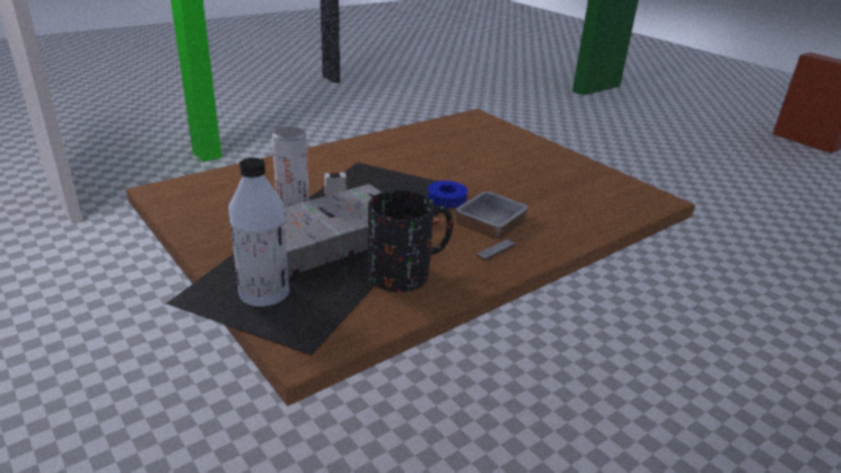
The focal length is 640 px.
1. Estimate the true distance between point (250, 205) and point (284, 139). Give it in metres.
0.24
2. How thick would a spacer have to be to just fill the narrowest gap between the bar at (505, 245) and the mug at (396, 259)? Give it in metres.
0.06
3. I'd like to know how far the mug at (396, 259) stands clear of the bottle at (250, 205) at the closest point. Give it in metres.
0.11
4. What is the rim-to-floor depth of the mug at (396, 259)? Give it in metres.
0.11
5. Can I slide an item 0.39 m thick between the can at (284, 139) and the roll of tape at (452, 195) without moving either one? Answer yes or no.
No.
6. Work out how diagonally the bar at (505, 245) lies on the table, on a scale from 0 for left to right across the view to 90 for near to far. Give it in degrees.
43
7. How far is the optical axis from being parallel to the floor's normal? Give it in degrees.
59
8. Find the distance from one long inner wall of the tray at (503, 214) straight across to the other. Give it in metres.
0.08
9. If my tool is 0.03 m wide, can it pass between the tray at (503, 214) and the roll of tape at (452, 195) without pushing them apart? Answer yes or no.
No.
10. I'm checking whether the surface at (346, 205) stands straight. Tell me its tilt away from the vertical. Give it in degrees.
90
